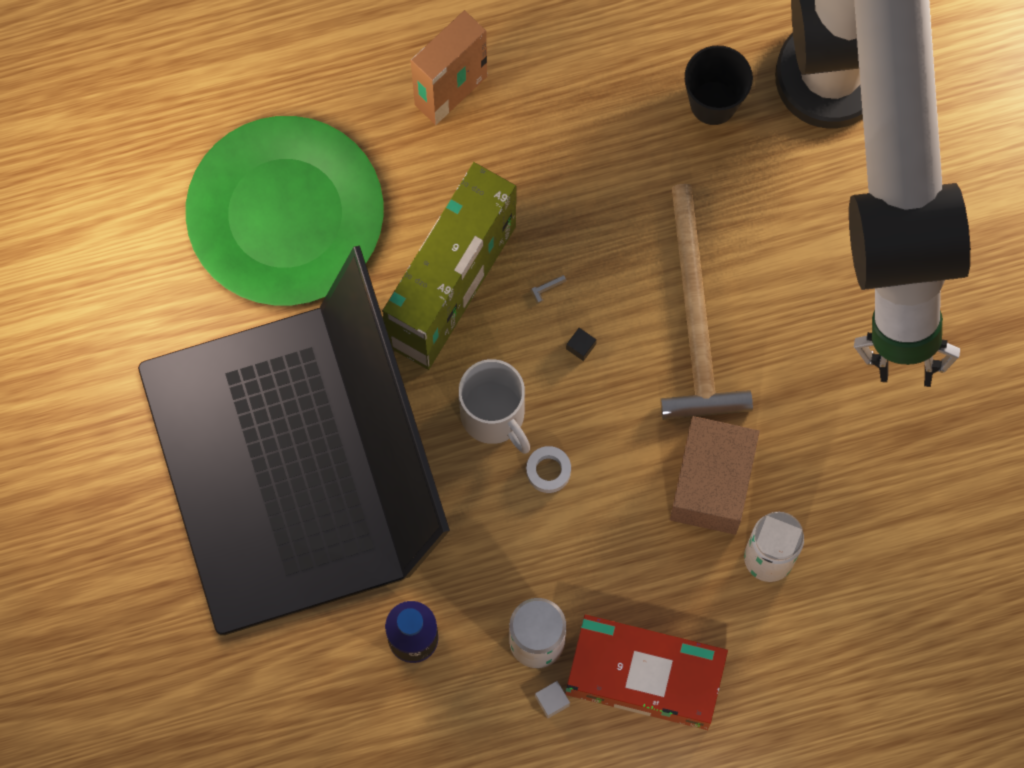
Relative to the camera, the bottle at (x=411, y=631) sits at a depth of 3.56 meters.
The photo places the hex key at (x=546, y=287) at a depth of 3.78 meters.
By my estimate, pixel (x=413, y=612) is 3.57 meters from the camera.
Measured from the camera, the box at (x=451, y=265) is 3.62 meters away.
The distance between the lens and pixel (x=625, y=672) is 3.62 meters.
